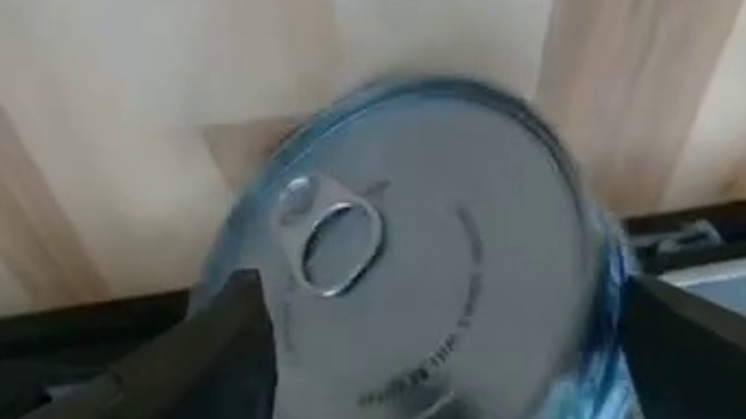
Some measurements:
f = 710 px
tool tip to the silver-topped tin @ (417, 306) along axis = 1.5 centimeters
